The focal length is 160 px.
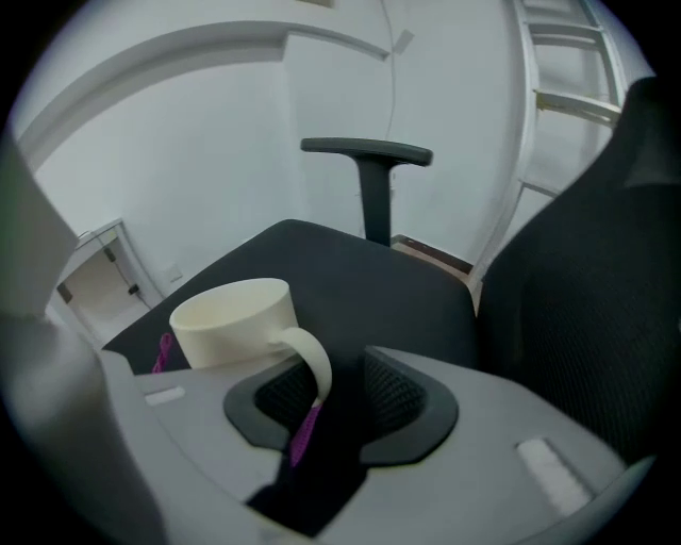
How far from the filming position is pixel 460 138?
605 mm

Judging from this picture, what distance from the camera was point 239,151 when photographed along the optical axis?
58.7 centimetres

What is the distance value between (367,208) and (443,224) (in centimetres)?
93.9

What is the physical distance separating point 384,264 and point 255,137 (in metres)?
0.873

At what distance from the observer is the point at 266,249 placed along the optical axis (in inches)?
11.70

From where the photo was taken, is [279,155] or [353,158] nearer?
[353,158]

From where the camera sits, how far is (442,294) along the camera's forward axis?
209mm

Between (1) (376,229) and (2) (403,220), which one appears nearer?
(1) (376,229)

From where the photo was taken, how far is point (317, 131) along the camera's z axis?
0.707 m

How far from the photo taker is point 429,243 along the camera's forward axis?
111.8 cm

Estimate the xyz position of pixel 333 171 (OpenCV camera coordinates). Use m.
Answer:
(-0.058, -0.566, 0.848)

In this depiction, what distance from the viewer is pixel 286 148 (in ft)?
2.300

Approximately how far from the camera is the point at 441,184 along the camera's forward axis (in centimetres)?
83.4

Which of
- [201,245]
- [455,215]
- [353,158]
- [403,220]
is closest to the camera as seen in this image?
[353,158]

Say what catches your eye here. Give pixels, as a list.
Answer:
- purple cloth (305,431)
- cup (236,319)

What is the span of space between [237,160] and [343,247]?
0.769 meters

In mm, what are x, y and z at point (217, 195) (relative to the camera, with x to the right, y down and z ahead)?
(-611, -359, 621)

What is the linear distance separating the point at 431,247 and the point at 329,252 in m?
1.095
